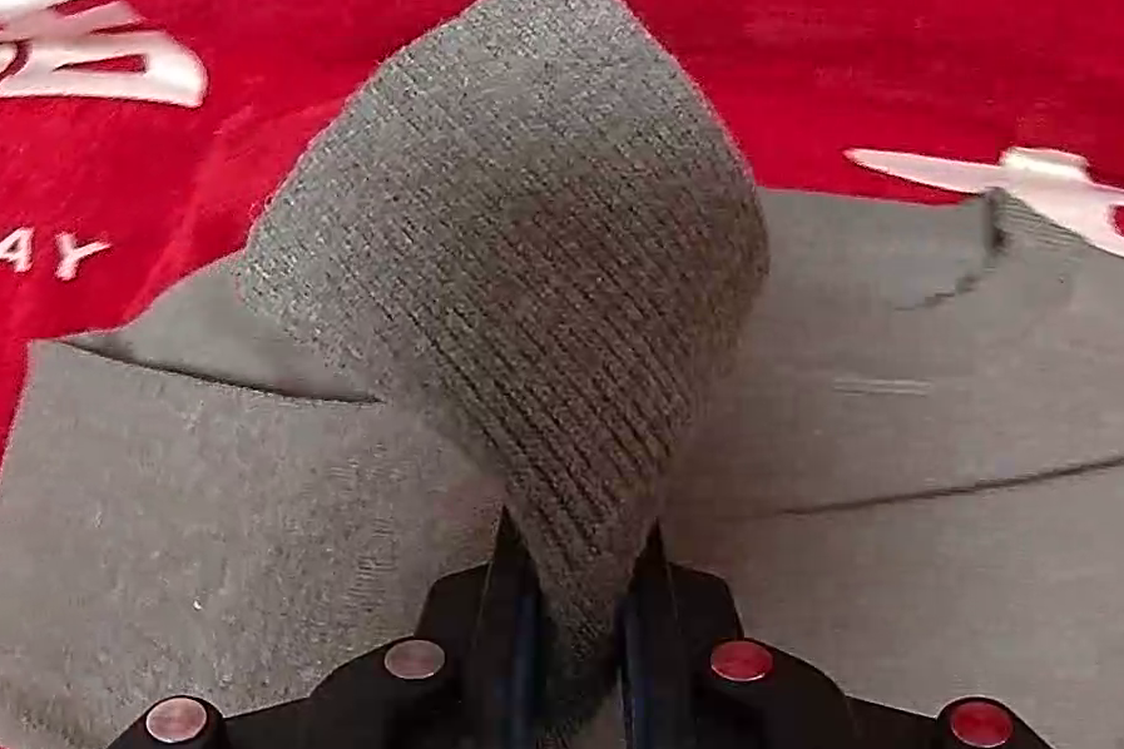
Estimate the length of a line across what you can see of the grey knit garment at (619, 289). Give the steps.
Actual span ≈ 5.4 cm
Edge pixels: (432, 424), (754, 193)
Span in the image = √((754 − 432)² + (424 − 193)²) = 396 px
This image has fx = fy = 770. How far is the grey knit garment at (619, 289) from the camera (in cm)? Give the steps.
Depth = focal length × actual span ÷ span in the image = 770 × 5.4 ÷ 396 = 10.5 cm
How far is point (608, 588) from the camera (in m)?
0.10
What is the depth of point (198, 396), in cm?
23.0
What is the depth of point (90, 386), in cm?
23.8
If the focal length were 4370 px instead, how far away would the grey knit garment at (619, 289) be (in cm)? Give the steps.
Depth = focal length × actual span ÷ span in the image = 4370 × 5.4 ÷ 396 = 59.6 cm
